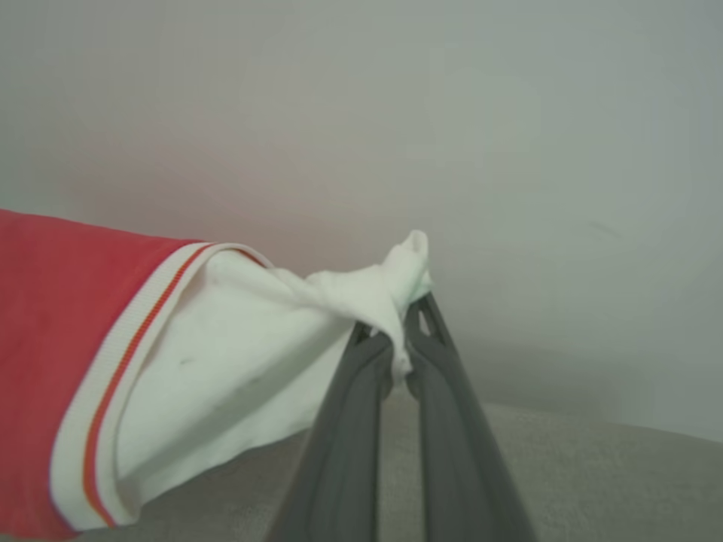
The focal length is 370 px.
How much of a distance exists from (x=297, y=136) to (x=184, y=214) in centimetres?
14.9

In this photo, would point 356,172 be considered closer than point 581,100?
No

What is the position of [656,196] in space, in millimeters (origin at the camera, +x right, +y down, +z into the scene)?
(236, -60, 270)

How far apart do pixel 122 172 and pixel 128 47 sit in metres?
0.114

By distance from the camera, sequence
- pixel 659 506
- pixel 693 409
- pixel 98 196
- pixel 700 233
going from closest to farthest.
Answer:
pixel 659 506
pixel 700 233
pixel 98 196
pixel 693 409

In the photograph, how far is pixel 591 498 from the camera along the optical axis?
213mm

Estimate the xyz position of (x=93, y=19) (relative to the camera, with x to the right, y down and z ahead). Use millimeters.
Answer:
(-193, -181, 267)

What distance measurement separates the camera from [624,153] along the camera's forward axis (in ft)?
0.836

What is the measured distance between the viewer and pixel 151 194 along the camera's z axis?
1.180ft

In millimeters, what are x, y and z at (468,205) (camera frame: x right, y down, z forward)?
(91, -57, 307)

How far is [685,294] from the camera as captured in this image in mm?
322

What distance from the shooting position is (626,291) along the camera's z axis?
0.333m

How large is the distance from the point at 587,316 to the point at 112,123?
0.476m

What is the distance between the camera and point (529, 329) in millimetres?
387

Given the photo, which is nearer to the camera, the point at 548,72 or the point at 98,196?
the point at 548,72

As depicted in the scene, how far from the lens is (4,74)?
30.7cm

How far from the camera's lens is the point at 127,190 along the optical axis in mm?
362

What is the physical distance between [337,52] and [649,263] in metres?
0.319

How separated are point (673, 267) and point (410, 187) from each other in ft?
0.831

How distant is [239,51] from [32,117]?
21.1cm

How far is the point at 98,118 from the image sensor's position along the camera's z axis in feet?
1.043

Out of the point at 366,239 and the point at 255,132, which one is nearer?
the point at 255,132

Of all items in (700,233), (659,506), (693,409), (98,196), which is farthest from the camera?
(693,409)
